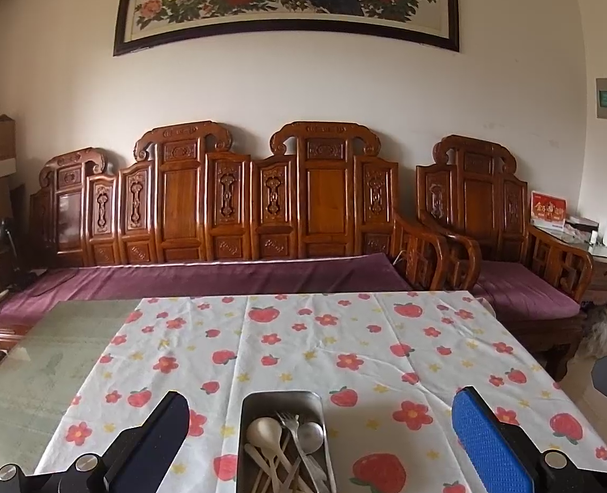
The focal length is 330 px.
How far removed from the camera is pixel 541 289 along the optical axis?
1.172 metres

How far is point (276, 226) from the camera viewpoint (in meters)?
1.537

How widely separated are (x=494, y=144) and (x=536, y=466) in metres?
1.859

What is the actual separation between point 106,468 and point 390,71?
1.756m

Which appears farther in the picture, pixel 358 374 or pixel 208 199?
pixel 208 199

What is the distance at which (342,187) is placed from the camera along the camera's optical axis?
1.534m

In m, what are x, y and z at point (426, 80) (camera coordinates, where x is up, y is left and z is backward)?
(0.887, -0.607, -1.461)

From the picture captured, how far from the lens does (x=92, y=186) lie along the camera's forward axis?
4.899 feet

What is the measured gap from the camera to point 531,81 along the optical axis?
1.428 m

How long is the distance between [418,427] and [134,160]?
5.611ft

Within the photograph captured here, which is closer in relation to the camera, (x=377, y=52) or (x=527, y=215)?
(x=377, y=52)

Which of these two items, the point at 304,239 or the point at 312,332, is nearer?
the point at 312,332

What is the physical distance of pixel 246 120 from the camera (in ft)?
4.963

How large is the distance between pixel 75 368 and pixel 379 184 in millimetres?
1419

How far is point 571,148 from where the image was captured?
1.528 m

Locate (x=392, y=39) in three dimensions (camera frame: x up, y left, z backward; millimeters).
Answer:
(1084, -426, -1399)

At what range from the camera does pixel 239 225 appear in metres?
1.531
